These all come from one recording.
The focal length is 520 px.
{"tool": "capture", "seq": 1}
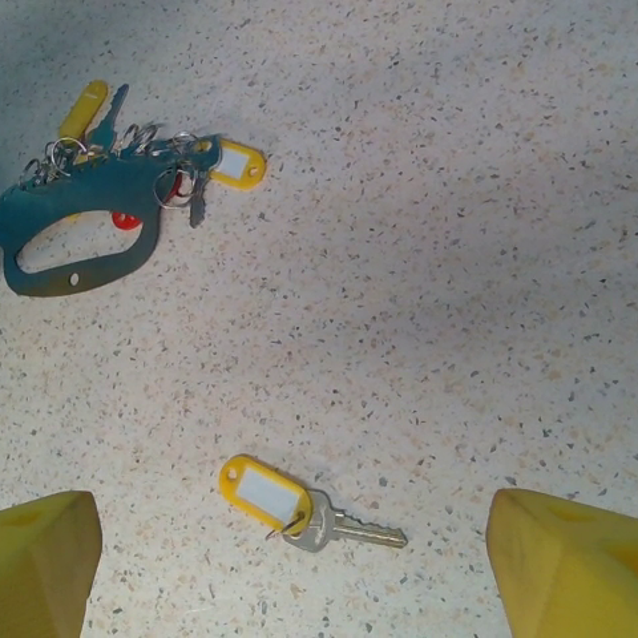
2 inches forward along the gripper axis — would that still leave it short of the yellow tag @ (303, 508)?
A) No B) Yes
B
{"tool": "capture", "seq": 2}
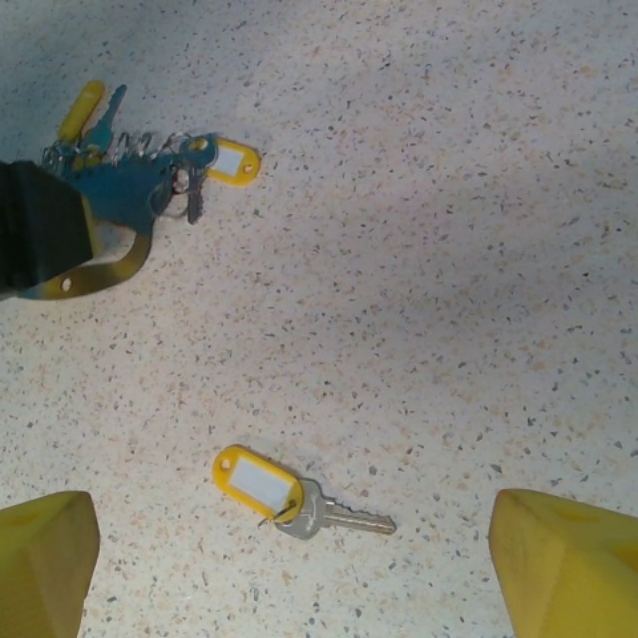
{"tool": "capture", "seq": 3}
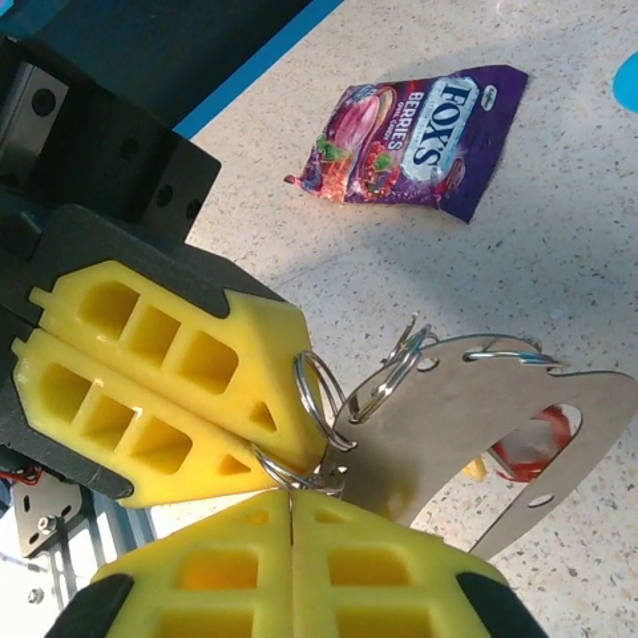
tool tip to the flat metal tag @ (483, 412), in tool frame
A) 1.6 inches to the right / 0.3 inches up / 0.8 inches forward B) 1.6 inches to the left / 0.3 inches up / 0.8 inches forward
A
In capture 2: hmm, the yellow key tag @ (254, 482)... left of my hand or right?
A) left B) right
A
